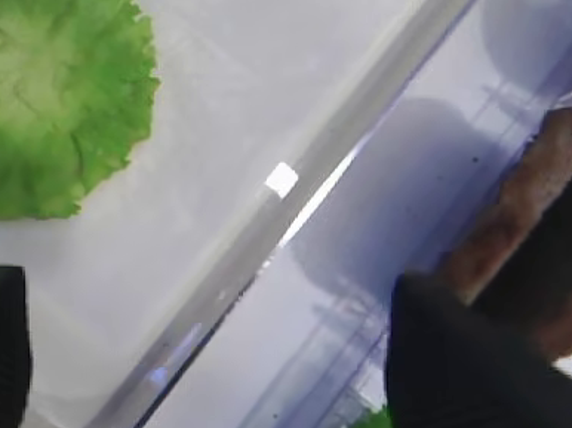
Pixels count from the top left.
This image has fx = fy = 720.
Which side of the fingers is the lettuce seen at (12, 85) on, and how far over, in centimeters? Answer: left 8.1 cm
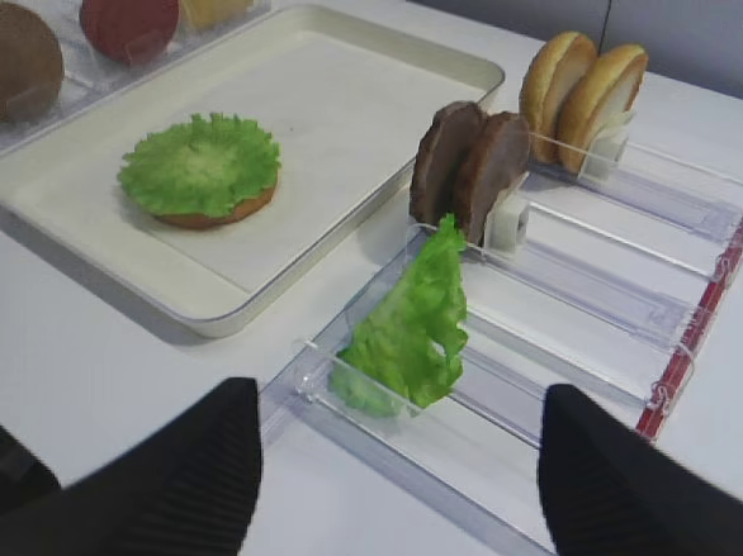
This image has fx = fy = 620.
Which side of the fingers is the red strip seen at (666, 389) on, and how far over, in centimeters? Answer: right 14.7 cm
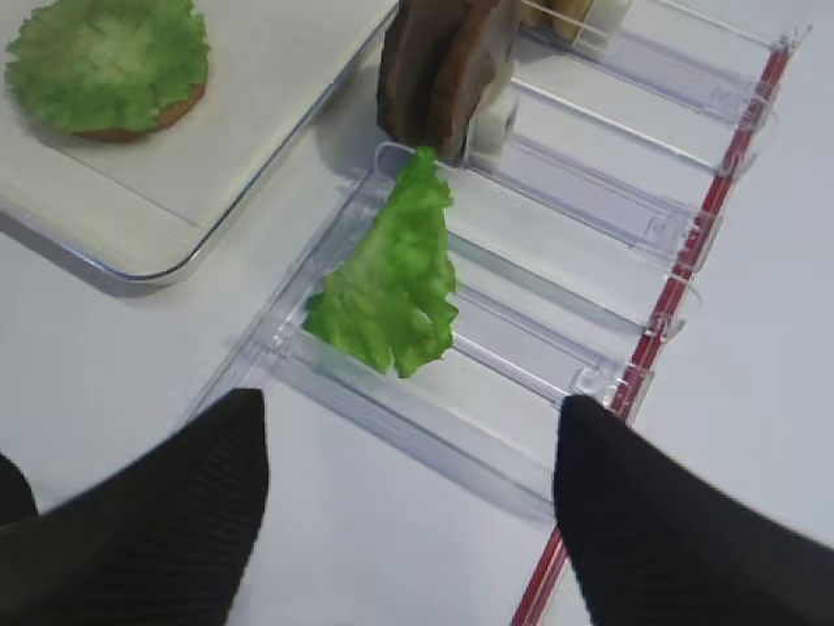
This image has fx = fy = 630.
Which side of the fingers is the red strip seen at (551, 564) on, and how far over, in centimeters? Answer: right 6.0 cm
